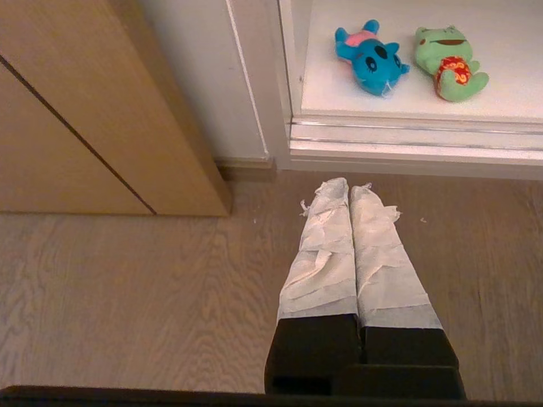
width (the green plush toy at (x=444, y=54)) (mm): 108
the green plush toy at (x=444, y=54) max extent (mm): 177
